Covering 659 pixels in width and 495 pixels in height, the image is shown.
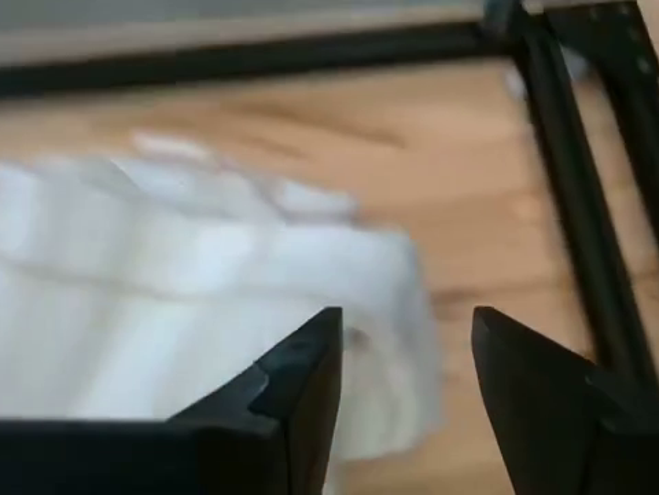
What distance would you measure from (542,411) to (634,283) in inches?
8.15

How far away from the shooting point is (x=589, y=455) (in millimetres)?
59

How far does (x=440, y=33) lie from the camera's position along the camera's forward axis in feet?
0.89

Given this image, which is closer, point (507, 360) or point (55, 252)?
point (507, 360)

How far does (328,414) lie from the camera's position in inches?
3.35

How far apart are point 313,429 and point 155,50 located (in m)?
0.27

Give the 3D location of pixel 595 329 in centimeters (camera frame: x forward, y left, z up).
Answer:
(22.6, -14.2, -4.4)

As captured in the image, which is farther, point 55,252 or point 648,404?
point 55,252

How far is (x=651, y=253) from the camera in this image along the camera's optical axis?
0.767ft

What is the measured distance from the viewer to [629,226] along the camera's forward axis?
0.24m

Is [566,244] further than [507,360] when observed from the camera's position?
Yes

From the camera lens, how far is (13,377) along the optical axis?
9.24 inches

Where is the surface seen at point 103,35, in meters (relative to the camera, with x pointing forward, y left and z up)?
(0.278, 0.134, 0.127)

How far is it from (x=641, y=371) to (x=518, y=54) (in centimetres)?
19.5

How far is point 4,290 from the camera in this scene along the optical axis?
0.806 feet

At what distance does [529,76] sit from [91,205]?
263 mm

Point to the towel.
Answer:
[195,289]

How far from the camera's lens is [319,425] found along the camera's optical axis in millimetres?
75
